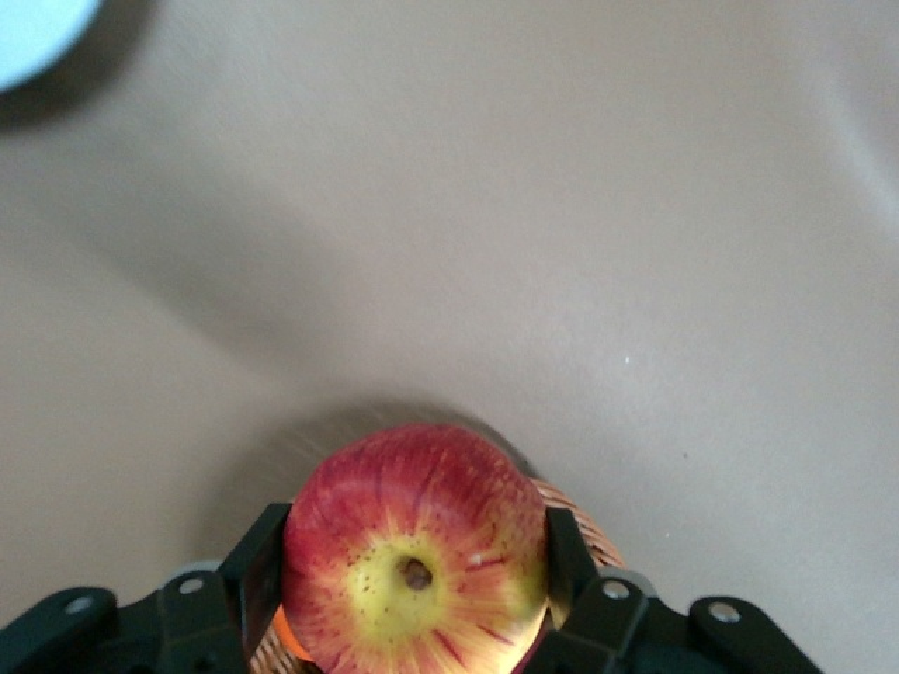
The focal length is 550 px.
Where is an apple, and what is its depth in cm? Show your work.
Location: (413, 575)
Edge pixels: (284, 549), (545, 549)
Size in the image = 545 - 284 = 261 px
Real size ~ 6.5 cm
Distance from the camera = focal length * real size / size in the image = 550 * 6.5 / 261 = 13.7 cm
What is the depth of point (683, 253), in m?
0.334
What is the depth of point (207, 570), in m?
0.116
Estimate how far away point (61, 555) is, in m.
0.333
